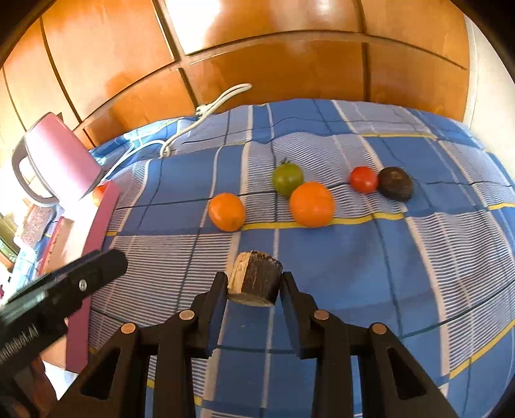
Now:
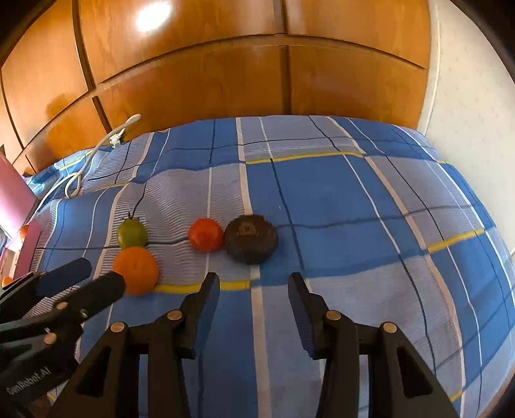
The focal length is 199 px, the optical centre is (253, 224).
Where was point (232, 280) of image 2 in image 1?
[391, 213]
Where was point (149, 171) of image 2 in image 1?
[267, 135]
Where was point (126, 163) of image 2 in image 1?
[230, 128]
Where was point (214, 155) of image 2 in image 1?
[330, 126]
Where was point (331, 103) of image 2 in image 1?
[400, 96]
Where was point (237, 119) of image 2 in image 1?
[333, 101]
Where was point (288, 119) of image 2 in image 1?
[373, 105]
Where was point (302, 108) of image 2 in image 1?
[378, 98]
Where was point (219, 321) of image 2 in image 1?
[392, 241]
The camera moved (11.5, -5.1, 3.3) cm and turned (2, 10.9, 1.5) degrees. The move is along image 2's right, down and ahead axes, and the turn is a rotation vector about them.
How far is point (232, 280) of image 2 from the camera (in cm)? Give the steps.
Match in image 1: (391, 213)
Lens distortion: too large to triangulate
Depth by eye ≈ 14.5 cm
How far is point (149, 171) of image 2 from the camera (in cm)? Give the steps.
Match in image 1: (267, 135)
Lens distortion: too large to triangulate
Depth by eye ≈ 25.3 cm
